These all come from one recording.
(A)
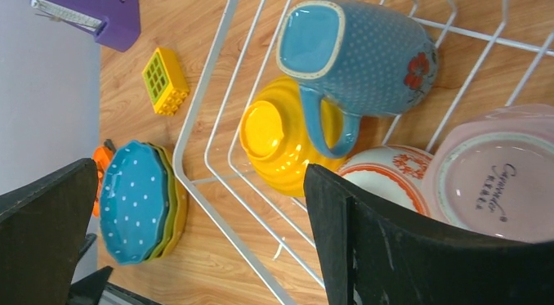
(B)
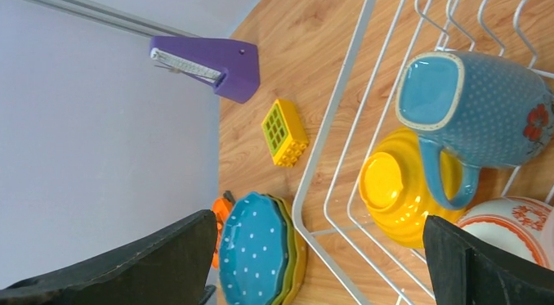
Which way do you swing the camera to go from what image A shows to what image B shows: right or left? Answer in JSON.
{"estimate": "left"}
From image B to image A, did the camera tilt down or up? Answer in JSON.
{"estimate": "down"}
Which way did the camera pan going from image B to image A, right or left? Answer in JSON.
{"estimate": "right"}
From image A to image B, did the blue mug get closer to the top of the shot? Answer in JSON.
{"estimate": "no"}
